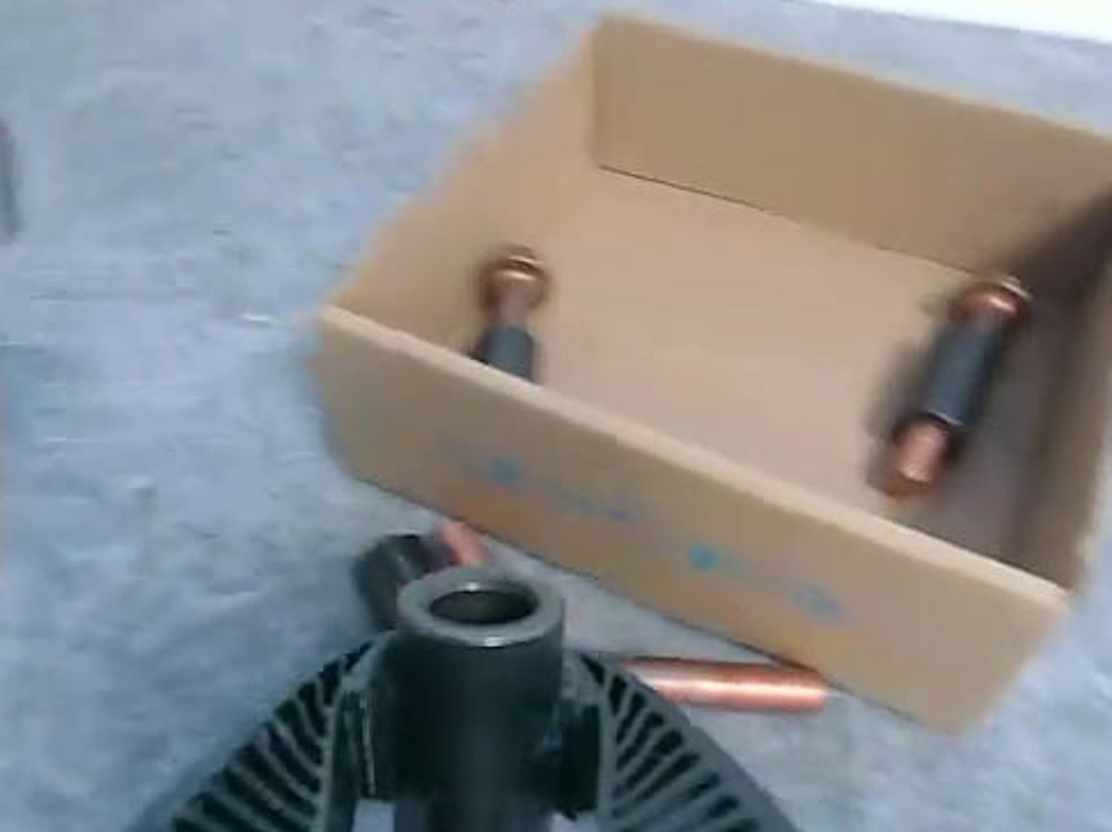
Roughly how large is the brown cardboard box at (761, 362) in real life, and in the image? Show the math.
Real size ≈ 15.7 cm
Endpoints: (365, 259), (1106, 452)
Size in pixels = √((1106 − 365)² + (452 − 259)²) = 766 px
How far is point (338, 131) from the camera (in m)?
0.35
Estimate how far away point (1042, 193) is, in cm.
27.5
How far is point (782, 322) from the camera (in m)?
0.29
